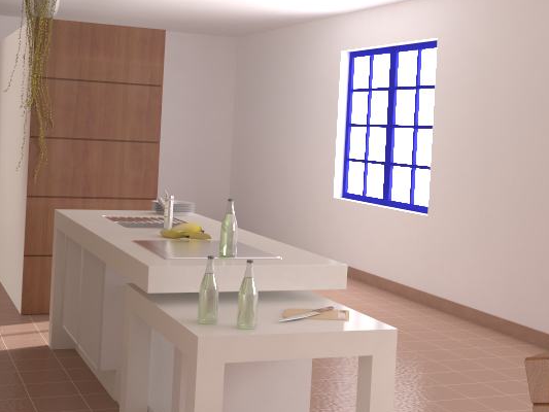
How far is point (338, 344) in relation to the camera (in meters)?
3.17

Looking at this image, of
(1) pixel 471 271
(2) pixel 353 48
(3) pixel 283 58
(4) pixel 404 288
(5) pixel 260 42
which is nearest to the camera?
(1) pixel 471 271

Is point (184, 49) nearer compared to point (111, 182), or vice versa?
point (111, 182)

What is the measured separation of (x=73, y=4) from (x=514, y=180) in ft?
16.4

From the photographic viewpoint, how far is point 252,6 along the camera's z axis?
28.1ft

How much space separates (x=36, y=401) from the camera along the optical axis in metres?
4.35

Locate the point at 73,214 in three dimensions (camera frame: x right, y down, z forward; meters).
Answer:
(-1.12, 0.05, 5.11)

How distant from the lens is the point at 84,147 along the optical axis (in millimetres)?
6256

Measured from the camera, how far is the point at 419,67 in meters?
7.70

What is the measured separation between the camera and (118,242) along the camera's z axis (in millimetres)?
4014

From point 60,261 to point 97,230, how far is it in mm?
965

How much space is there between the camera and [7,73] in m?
7.46

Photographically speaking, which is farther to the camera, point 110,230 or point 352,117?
point 352,117

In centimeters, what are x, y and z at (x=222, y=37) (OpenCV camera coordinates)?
(-65, -214, 1148)

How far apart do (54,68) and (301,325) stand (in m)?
3.57

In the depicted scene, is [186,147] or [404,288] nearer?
[404,288]

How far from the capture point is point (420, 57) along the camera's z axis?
770 centimetres

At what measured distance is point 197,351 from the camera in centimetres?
298

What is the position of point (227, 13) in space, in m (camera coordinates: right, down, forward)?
(-0.48, -1.96, 9.21)

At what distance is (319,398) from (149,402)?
1086 mm

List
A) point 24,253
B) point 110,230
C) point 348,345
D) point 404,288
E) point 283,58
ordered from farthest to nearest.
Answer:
point 283,58 → point 404,288 → point 24,253 → point 110,230 → point 348,345

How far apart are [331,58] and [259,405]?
19.4 ft

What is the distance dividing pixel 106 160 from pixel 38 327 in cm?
122
